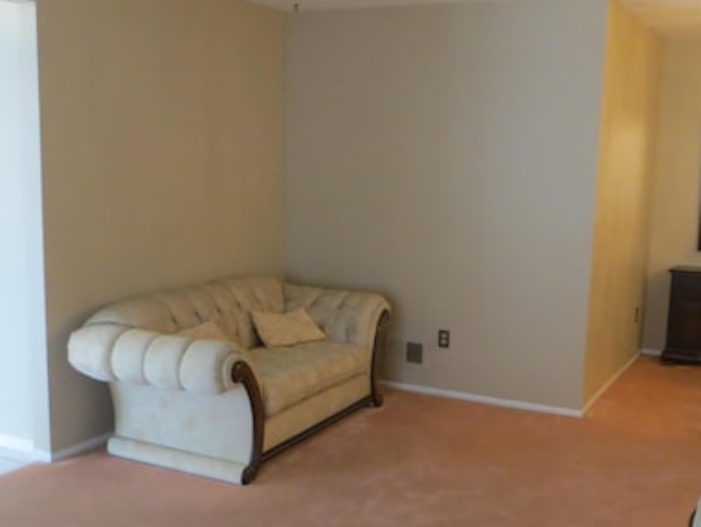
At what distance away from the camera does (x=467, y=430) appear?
15.8 ft

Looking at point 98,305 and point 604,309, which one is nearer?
point 98,305

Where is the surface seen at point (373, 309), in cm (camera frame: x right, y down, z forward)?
(14, 28, 514)

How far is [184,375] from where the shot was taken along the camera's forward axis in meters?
3.82

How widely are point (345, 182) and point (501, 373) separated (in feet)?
5.25

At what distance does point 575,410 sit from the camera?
5109mm

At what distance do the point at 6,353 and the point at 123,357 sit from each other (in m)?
0.80

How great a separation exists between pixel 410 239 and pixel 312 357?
122 centimetres

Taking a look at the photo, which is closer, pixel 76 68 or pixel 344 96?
pixel 76 68

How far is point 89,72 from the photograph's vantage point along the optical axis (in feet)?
14.0

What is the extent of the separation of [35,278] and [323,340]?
1.71m

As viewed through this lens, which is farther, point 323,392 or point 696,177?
point 696,177

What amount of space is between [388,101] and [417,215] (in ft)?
2.44

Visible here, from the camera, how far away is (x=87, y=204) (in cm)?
430

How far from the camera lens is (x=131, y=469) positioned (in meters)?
4.13

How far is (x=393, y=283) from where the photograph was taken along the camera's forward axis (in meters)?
5.61

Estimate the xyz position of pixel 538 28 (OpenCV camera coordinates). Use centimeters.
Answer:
(108, -135, 498)

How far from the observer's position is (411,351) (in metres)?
5.60

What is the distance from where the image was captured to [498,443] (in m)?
4.59

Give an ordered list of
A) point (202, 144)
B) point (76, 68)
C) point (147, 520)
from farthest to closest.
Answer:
point (202, 144), point (76, 68), point (147, 520)

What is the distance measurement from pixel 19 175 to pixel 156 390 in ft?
3.96

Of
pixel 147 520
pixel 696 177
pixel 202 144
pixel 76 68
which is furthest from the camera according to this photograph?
pixel 696 177

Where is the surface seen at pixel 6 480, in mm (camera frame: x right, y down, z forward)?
(-1579, 996, 3962)
